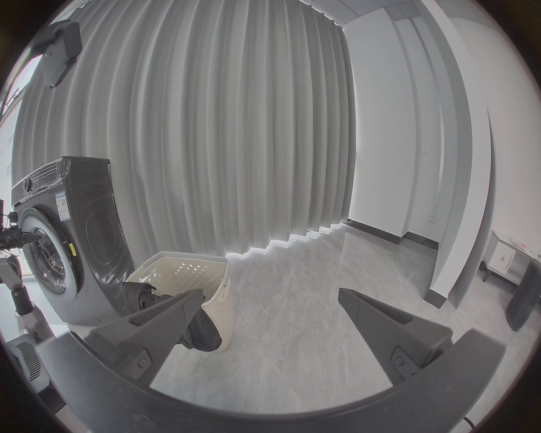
the spot at (365,190) distance to camera (m):
1.55
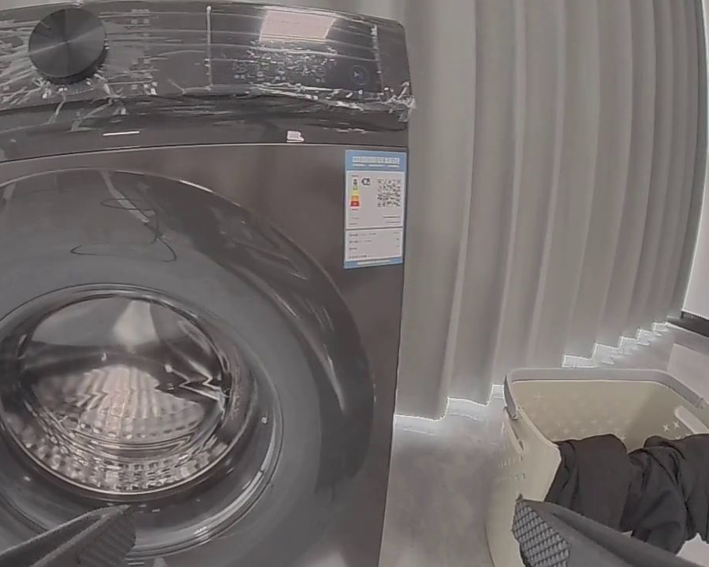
the spot at (271,55) distance to camera (m):
0.30
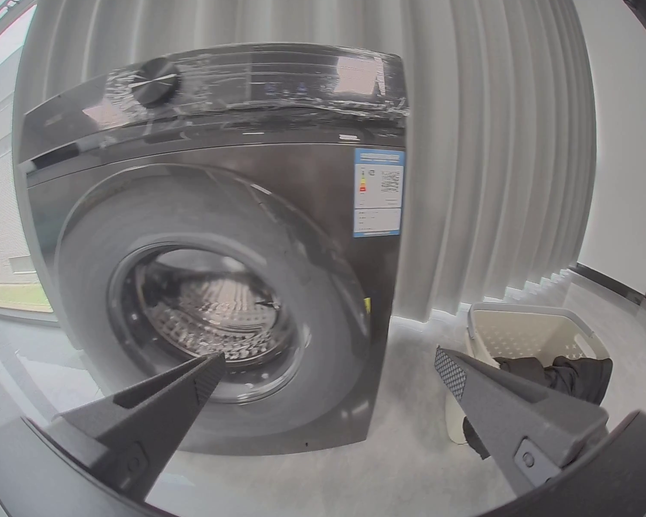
the spot at (411,304) distance to camera (m):
0.99
